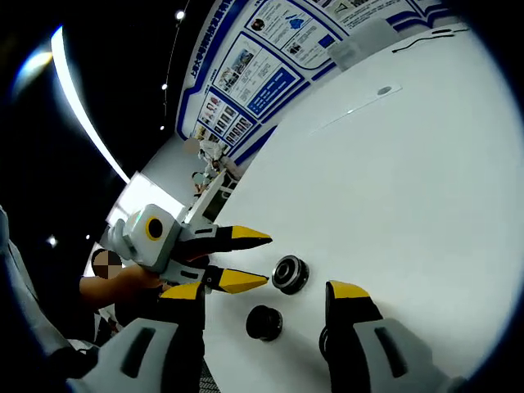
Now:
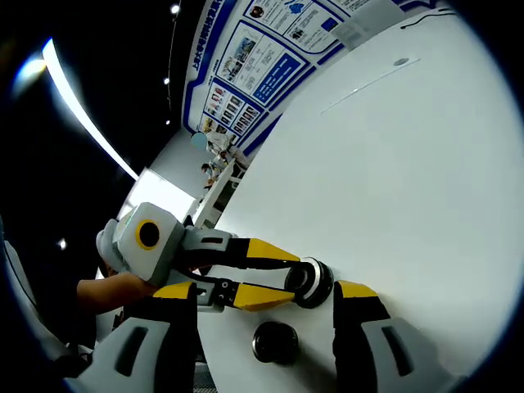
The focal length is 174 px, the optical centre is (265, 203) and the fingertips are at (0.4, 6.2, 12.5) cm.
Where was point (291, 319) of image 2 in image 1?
[277, 304]
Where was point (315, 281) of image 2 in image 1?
[294, 273]
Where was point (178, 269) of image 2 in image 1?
[176, 260]
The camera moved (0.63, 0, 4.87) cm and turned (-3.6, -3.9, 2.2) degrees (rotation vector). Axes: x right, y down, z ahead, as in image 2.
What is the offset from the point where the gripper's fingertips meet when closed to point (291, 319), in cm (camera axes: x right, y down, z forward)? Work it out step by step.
Match in image 1: (277, 304)
Lens distortion: too large to triangulate
Depth ≈ 13.2 cm
Right of the camera ≈ 2.3 cm
Down from the camera ≈ 10.7 cm
From the fingertips = (right, down, depth) - fingertips = (2.3, 10.7, 13.2) - (0.4, 6.2, 12.5) = (1.9, 4.5, 0.7) cm
If I closed now, would that point be between the fingertips? no
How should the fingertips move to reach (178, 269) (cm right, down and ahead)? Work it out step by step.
Match in image 1: (176, 260)
Lens distortion: too large to triangulate
Depth ≈ 15.7 cm
Right of the camera ≈ -9.1 cm
Down from the camera ≈ 7.0 cm
From the fingertips = (right, down, depth) - fingertips = (-9.1, 7.0, 15.7) - (0.4, 6.2, 12.5) = (-9.5, 0.8, 3.2) cm
If I closed now, would that point be between the fingertips? no
